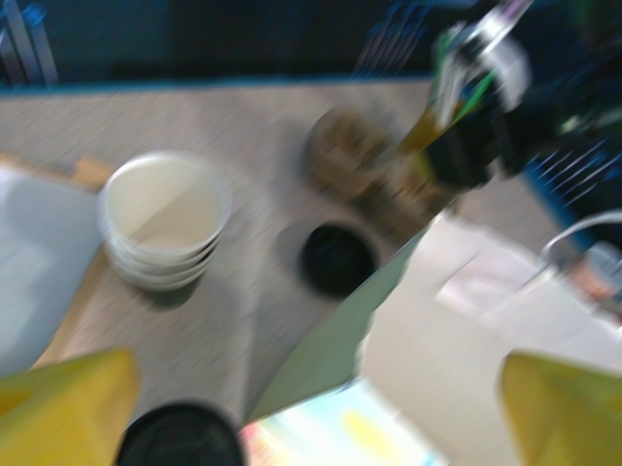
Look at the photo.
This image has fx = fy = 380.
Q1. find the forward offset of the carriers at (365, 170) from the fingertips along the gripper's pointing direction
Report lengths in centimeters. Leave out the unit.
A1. 41.4

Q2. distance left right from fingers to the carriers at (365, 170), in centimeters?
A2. 6.2 to the right

